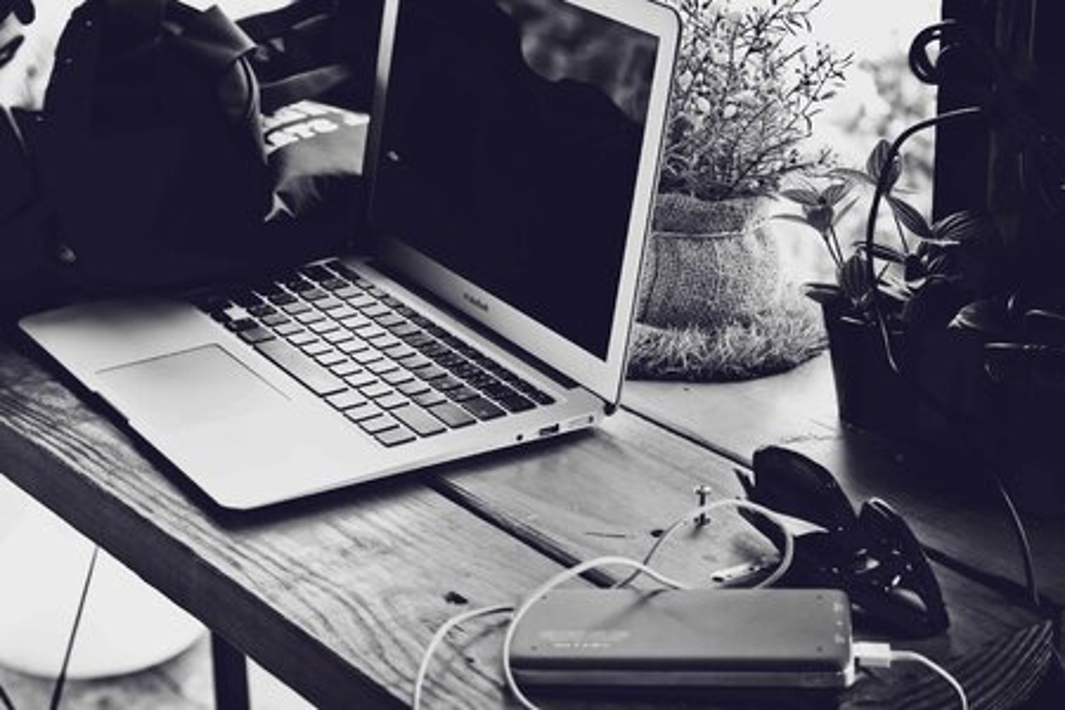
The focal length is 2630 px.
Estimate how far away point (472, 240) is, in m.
1.698
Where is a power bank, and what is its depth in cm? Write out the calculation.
Pixel: (687, 640)
Edge pixels: (514, 640), (850, 637)
Apparent size = sqrt((850 - 514)^2 + (640 - 637)^2) = 336 px
Real size: about 16.8 cm
Depth = focal length * real size / apparent size = 2630 * 16.8 / 336 = 131.5 cm
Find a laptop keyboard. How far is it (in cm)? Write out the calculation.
Pixel: (370, 356)
Edge pixels: (199, 299), (550, 403)
Apparent size = sqrt((550 - 199)^2 + (403 - 299)^2) = 366 px
Real size: about 22.9 cm
Depth = focal length * real size / apparent size = 2630 * 22.9 / 366 = 164.6 cm
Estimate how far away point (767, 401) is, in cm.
166.6
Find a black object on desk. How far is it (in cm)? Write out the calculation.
Pixel: (848, 545)
Edge pixels: (756, 465), (945, 628)
Apparent size = sqrt((945 - 756)^2 + (628 - 465)^2) = 250 px
Real size: about 13.2 cm
Depth = focal length * real size / apparent size = 2630 * 13.2 / 250 = 138.9 cm
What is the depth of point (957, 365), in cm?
152.3
